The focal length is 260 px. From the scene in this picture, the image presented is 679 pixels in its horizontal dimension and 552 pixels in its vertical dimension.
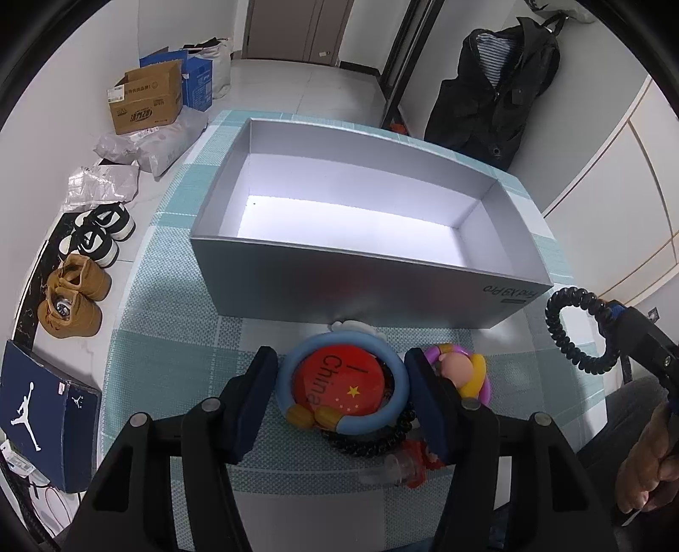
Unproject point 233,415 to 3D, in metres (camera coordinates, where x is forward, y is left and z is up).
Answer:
(0.070, 0.033, -0.039)

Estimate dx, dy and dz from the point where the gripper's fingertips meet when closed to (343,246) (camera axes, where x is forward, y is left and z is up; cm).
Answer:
(4.1, -0.3, 6.4)

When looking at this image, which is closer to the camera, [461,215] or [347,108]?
[461,215]

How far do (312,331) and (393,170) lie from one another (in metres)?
0.118

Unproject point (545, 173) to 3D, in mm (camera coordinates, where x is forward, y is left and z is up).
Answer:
(365, -415, 235)

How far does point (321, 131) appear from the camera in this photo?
0.447 feet

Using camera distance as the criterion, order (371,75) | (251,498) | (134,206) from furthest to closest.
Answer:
(371,75) → (134,206) → (251,498)

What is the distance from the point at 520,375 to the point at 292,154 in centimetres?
22.4

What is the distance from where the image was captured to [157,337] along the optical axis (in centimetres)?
11.4

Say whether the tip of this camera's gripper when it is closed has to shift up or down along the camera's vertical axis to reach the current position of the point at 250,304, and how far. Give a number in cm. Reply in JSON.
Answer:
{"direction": "up", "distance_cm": 2.8}

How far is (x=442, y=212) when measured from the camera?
19.5 cm

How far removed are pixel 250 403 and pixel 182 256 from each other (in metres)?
0.108

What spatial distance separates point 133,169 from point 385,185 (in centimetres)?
95.2

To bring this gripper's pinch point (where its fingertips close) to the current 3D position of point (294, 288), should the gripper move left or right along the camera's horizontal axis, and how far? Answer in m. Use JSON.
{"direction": "left", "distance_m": 0.018}

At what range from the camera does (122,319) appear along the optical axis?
111 mm

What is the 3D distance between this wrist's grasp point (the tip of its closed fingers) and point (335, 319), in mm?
20

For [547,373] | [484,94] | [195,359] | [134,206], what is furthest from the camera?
[134,206]

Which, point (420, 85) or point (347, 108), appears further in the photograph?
point (347, 108)

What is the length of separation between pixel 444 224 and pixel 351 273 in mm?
148

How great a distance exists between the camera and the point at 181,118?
0.709 metres

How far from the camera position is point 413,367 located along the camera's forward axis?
0.104 meters

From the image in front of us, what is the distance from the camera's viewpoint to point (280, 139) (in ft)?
0.455

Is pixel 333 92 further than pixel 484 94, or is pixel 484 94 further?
pixel 333 92

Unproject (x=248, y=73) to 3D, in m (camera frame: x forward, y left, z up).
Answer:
(1.318, 0.652, 1.561)

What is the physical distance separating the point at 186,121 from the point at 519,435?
3.807 ft

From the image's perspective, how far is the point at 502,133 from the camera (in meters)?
0.382

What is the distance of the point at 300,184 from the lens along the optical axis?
0.559 ft
